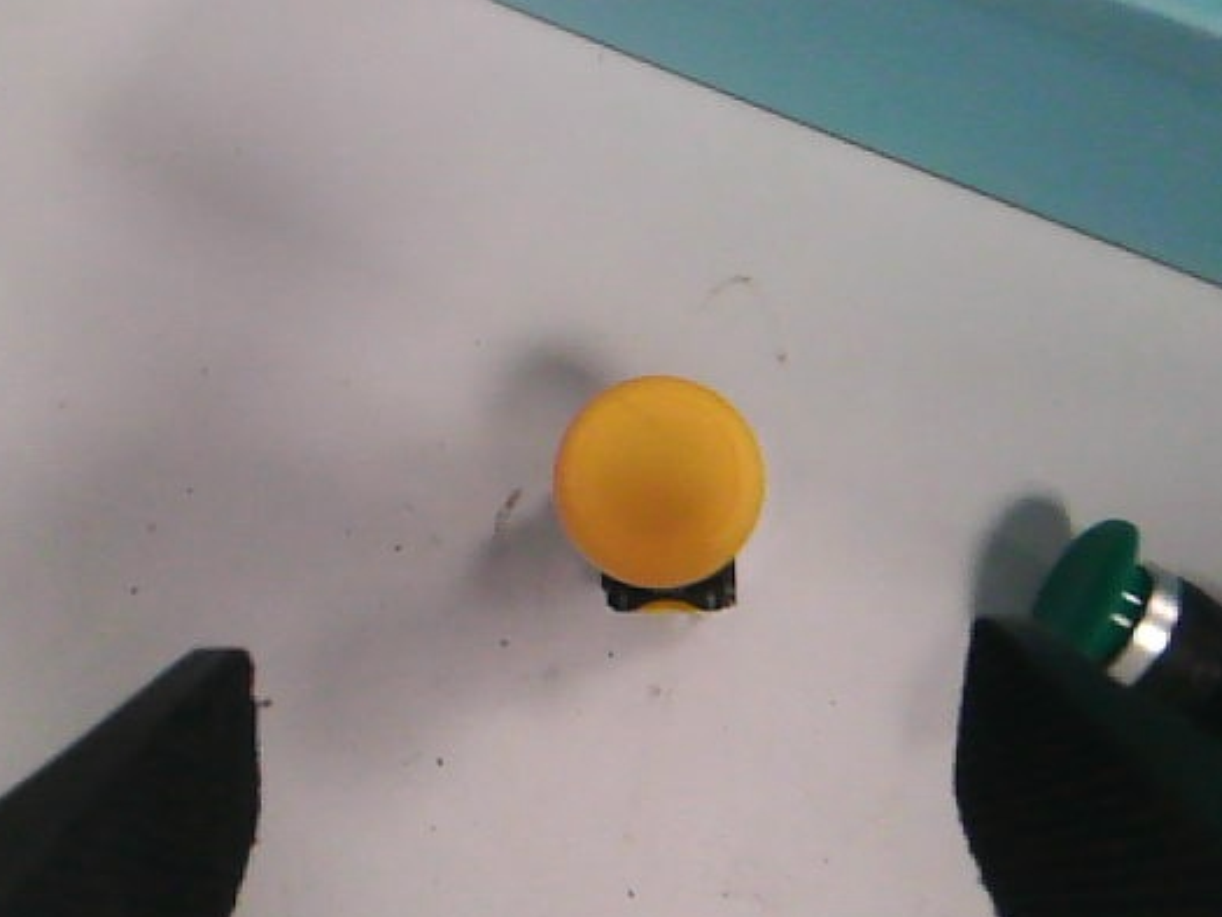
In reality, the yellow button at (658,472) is 3.7 cm wide.
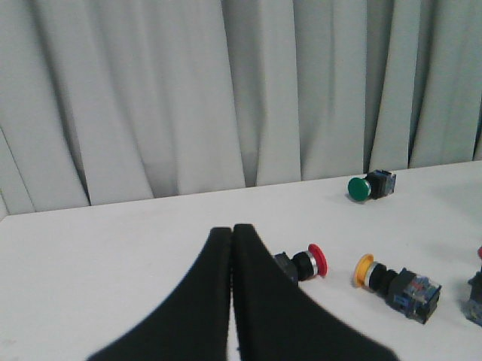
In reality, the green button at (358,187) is 3.5 cm wide.
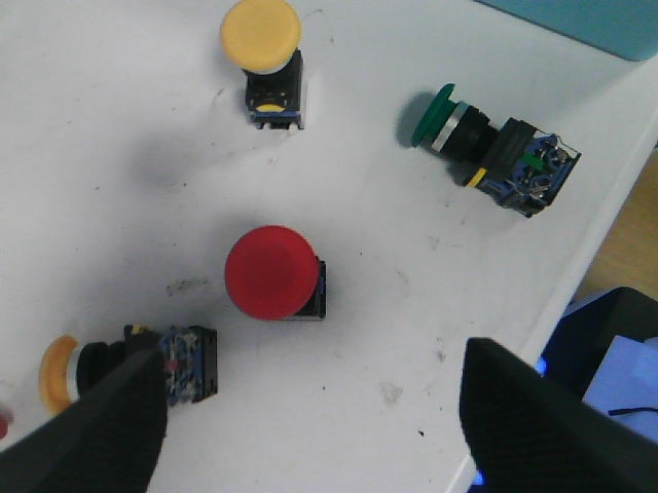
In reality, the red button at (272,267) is 3.7 cm wide.
